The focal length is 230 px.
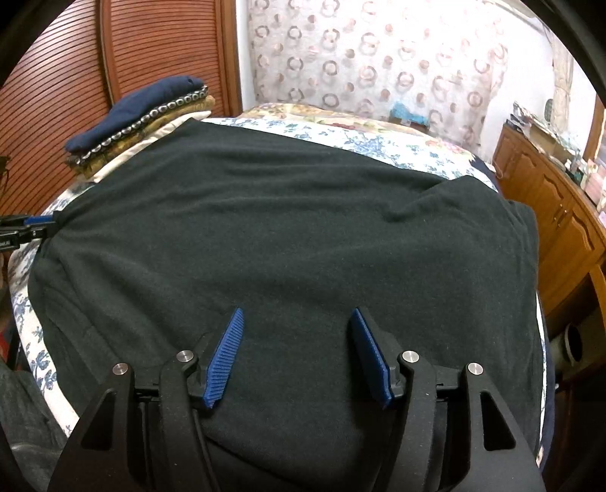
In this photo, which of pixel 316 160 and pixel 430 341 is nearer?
pixel 430 341

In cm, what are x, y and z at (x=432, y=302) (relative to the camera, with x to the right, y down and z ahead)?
(7.4, 2.8, 11.0)

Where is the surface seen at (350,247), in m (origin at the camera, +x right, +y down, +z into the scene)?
(0.034, -0.003, 0.147)

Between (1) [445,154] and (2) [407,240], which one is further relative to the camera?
(1) [445,154]

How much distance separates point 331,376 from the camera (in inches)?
3.73

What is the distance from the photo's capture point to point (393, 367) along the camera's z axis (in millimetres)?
68

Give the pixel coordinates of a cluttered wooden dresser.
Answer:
(549, 197)

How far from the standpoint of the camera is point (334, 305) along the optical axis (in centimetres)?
11.9

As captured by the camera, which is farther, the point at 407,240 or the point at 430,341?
the point at 407,240

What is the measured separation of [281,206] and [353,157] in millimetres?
116

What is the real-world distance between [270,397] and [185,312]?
66 millimetres

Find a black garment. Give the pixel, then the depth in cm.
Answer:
(284,227), 17.1 cm

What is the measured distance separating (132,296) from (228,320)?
77 mm

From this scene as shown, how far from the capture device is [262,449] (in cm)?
6.9

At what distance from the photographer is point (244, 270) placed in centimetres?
13.9

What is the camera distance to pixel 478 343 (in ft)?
0.291

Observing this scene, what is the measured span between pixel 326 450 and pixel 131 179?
0.308 metres

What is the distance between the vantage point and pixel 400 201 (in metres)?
0.193

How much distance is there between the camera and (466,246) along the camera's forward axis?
5.08 inches
